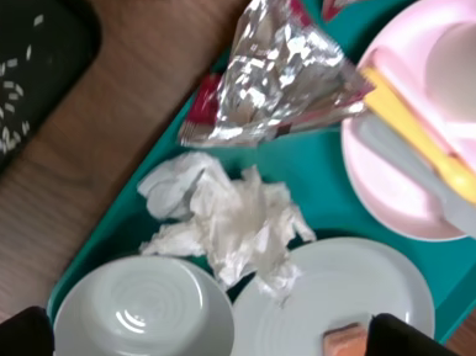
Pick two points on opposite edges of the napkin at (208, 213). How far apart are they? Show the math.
Physical size ~ 10.2 cm
Opposite edges: (138, 185), (285, 245)
Apparent size = sqrt((285 - 138)**2 + (245 - 185)**2) = 159 px
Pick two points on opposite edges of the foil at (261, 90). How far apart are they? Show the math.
Physical size ~ 12.0 cm
Opposite edges: (189, 146), (330, 37)
Apparent size = sqrt((330 - 189)**2 + (146 - 37)**2) = 178 px
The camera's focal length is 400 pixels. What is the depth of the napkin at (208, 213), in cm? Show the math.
Depth = focal length * physical size / apparent size = 400 * 10.2 / 159 = 25.7 cm
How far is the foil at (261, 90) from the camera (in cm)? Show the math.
Depth = focal length * physical size / apparent size = 400 * 12.0 / 178 = 27.0 cm
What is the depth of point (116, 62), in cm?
26.9
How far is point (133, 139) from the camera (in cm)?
28.2
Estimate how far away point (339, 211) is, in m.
0.32
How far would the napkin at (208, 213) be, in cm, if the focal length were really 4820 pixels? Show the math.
Depth = focal length * physical size / apparent size = 4820 * 10.2 / 159 = 309.2 cm
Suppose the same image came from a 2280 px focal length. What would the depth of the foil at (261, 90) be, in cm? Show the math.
Depth = focal length * physical size / apparent size = 2280 * 12.0 / 178 = 153.7 cm
